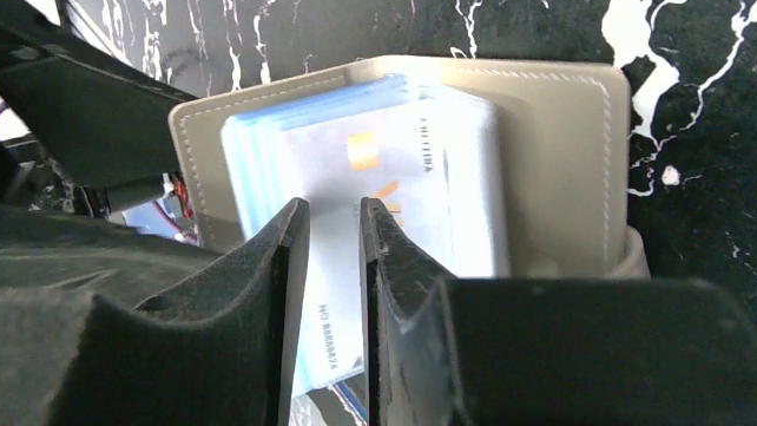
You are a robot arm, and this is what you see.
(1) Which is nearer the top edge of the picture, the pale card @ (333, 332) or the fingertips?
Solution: the fingertips
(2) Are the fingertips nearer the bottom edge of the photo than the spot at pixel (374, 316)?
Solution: no
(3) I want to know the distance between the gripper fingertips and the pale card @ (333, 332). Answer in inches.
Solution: 2.1 inches
